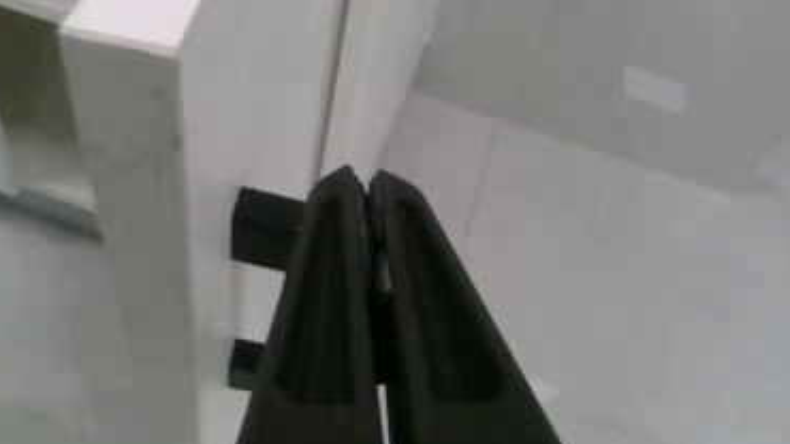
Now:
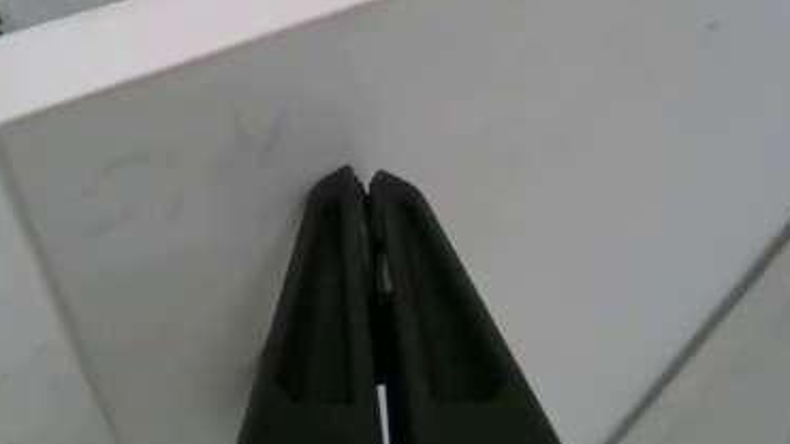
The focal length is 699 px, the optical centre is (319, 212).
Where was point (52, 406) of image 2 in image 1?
out of view
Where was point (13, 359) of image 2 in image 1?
out of view
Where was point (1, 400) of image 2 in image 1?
out of view
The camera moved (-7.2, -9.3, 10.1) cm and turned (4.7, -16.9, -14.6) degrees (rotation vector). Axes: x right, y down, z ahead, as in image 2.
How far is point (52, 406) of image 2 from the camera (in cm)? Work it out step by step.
In image 1: out of view, so can't triangulate
Depth by eye ≈ 84.1 cm
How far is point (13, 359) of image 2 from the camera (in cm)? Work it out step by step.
In image 1: out of view, so can't triangulate
Depth by eye ≈ 88.2 cm
